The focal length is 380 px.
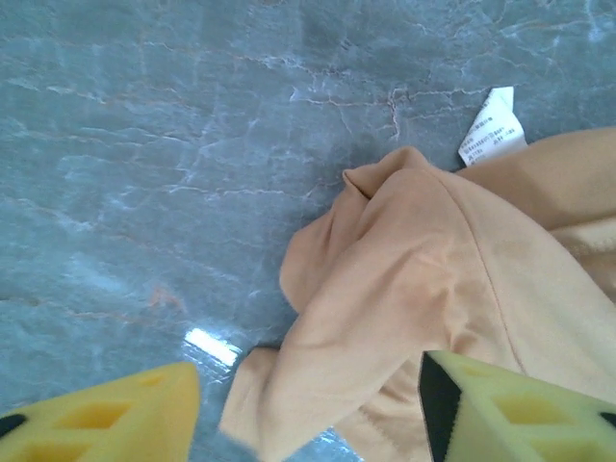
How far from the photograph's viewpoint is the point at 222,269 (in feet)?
0.598

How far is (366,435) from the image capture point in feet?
0.602

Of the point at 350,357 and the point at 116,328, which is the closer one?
the point at 350,357

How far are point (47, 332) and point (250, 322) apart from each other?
0.110m

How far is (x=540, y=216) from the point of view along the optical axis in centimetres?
15.7

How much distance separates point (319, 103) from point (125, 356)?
0.521ft

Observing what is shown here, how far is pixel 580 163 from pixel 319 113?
108mm

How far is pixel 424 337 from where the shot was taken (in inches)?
5.98

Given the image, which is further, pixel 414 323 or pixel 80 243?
pixel 80 243

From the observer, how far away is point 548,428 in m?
0.061

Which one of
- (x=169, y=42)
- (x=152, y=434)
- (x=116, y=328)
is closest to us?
(x=152, y=434)

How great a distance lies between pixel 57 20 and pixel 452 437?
22.1 cm

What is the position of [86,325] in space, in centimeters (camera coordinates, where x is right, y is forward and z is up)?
(-11.2, 19.4, -4.9)

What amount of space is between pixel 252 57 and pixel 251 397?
158 mm

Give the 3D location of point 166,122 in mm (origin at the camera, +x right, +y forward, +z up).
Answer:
(-63, 174, 51)

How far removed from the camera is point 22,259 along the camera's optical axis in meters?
0.193

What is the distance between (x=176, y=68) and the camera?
0.559ft

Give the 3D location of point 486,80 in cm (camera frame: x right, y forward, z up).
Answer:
(7.7, 15.8, 6.4)

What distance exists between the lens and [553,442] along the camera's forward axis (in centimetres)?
5.9

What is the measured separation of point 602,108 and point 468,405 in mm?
151

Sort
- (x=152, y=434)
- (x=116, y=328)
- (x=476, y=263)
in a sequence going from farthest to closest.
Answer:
(x=116, y=328) > (x=476, y=263) > (x=152, y=434)

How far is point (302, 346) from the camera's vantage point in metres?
0.155

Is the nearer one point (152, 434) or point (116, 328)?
point (152, 434)
